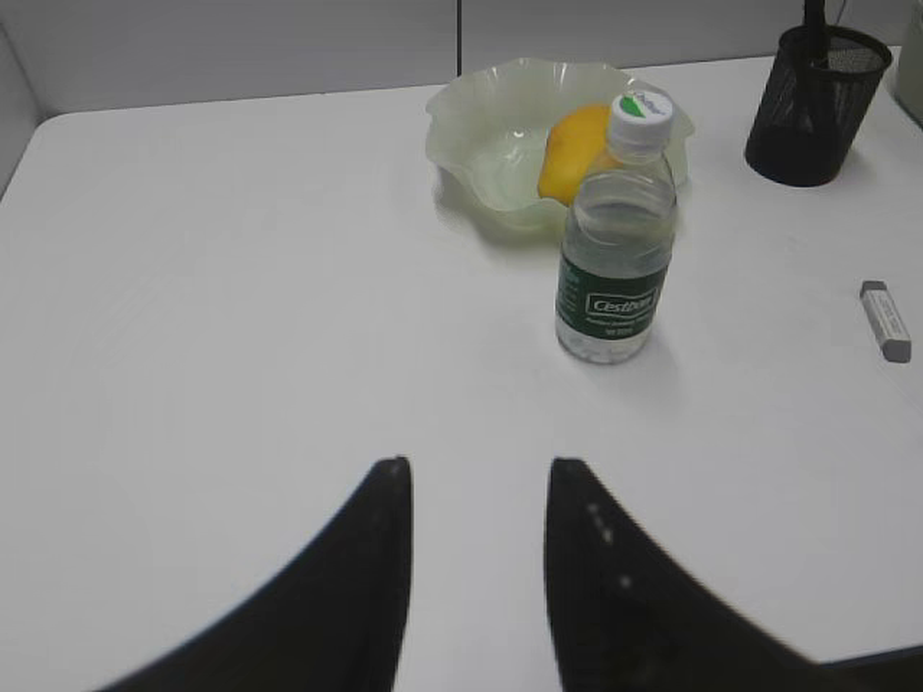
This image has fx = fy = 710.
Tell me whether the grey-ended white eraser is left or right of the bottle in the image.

right

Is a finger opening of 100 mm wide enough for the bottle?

yes

